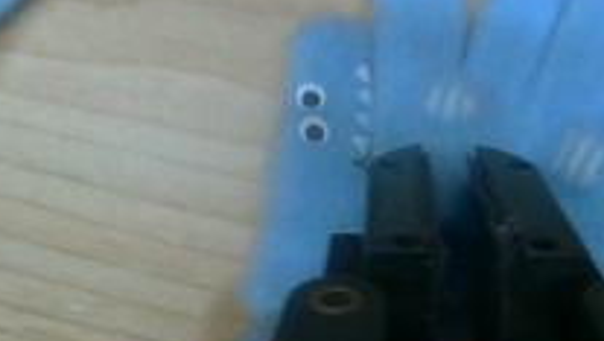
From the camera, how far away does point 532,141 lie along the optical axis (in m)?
0.101

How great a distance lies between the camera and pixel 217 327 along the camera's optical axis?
11.8 cm

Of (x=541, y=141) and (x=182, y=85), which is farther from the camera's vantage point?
(x=182, y=85)

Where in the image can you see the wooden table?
(129,220)

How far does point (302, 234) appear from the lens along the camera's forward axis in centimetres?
10.4

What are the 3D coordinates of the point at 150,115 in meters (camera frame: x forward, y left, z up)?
(0.136, 0.031, 0.011)

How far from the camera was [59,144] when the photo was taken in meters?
0.137

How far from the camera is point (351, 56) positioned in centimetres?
11.9

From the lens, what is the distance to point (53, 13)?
149 millimetres

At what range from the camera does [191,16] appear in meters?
0.144

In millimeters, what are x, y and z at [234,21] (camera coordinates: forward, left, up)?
(142, 14, 32)

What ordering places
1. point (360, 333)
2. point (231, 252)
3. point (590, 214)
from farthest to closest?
point (231, 252)
point (590, 214)
point (360, 333)

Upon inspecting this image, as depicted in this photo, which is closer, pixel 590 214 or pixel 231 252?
pixel 590 214

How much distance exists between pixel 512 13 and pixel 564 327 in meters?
0.067

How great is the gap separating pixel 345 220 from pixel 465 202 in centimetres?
1.9

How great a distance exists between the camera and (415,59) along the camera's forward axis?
0.113 meters

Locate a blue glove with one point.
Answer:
[526, 74]

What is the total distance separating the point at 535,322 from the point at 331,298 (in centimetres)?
2.4
